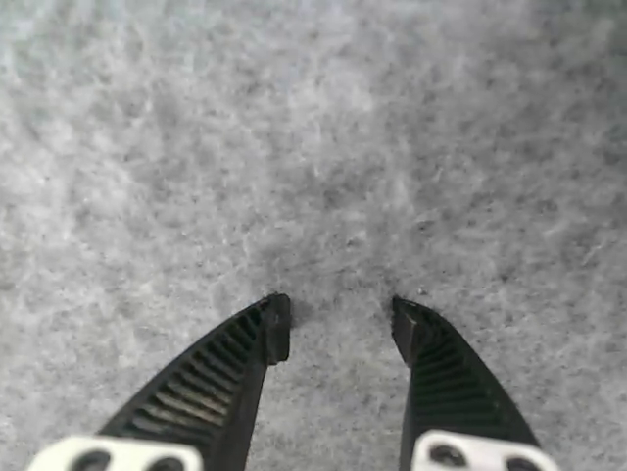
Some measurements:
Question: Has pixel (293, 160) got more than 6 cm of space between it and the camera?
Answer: yes

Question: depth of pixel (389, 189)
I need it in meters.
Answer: 0.105 m

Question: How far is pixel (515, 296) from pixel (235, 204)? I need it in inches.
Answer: 3.0 in

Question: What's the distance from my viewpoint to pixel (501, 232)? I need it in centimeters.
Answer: 10.9 cm

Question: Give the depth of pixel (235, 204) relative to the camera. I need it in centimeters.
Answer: 10.7 cm

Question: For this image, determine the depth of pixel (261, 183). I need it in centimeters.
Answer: 10.5 cm

